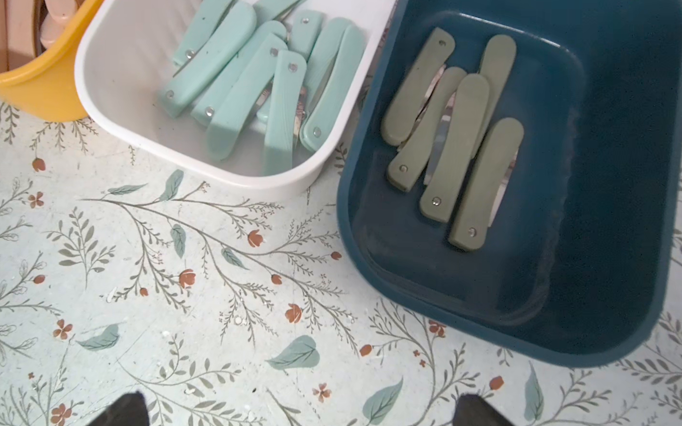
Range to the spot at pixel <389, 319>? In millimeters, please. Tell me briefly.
Close to 224 millimetres.
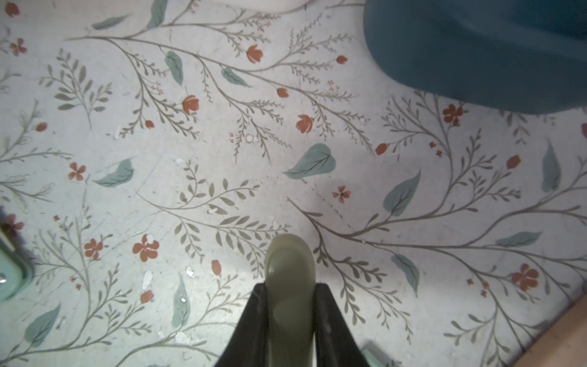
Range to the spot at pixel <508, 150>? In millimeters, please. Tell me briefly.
Close to 134 millimetres.
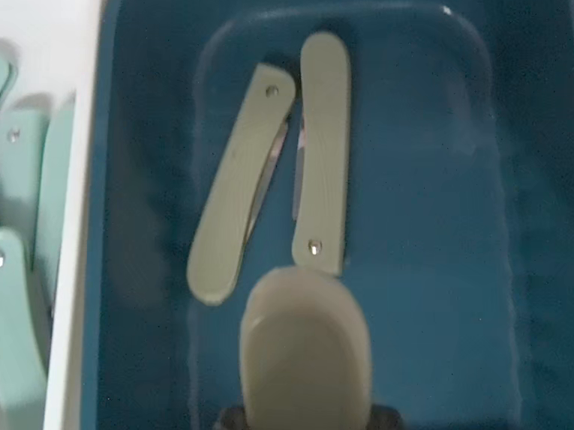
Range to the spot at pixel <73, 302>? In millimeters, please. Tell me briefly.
Close to 169 millimetres.
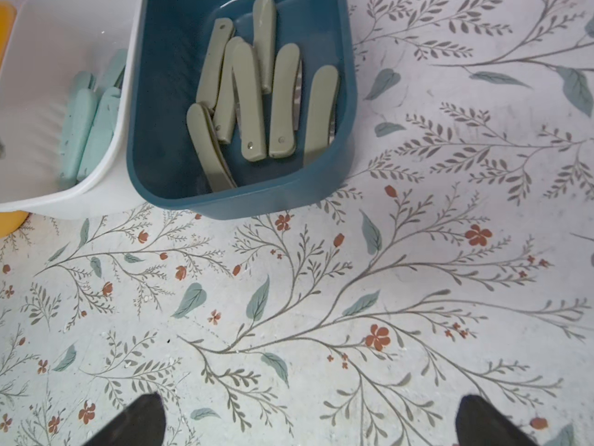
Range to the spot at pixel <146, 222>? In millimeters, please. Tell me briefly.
Close to 298 millimetres.
